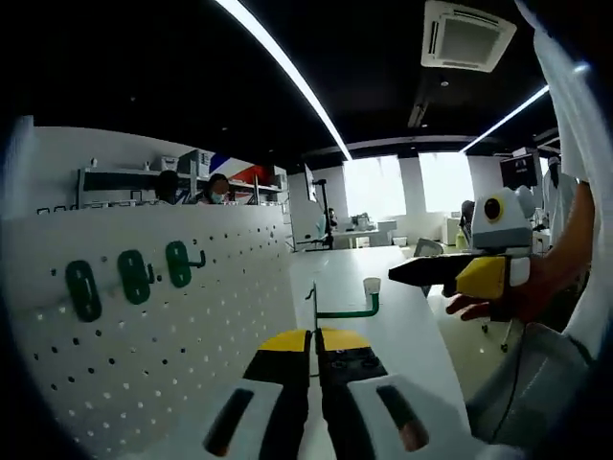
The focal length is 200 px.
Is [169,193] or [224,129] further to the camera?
[224,129]

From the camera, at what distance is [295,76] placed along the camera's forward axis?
164.3cm

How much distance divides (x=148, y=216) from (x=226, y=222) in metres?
0.110

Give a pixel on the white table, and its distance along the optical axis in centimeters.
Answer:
[407, 331], 48.6 centimeters

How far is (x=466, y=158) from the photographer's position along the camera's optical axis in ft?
14.972

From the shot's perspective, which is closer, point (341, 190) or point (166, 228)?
point (166, 228)

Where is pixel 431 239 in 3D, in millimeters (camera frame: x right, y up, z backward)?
(3531, -140, -5120)

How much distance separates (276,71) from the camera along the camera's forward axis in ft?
6.278

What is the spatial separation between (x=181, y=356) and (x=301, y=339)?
152mm

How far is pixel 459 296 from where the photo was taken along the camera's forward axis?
0.182 m

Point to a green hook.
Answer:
[355,314]

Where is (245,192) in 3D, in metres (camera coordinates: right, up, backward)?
(-1.231, 0.809, -3.709)

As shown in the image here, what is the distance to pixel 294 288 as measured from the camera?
1.003 meters

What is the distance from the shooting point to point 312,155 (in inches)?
212.36

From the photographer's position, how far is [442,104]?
2845 millimetres

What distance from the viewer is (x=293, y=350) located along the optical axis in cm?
8.0

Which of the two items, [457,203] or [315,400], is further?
[457,203]

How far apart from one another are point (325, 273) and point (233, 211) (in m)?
1.009

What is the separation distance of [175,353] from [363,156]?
5861mm
